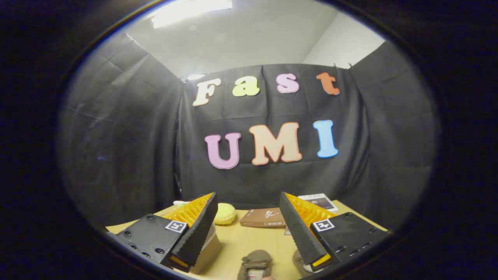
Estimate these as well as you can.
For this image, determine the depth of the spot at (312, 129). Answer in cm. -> It's roughly 86.3 cm from the lens.
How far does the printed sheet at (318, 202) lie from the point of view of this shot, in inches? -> It's 20.3 in away.
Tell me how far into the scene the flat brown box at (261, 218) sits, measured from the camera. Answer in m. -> Roughly 0.523 m.
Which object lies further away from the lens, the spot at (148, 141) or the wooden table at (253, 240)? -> Probably the spot at (148, 141).
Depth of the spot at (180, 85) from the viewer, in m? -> Depth: 1.119 m.
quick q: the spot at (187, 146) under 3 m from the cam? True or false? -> true
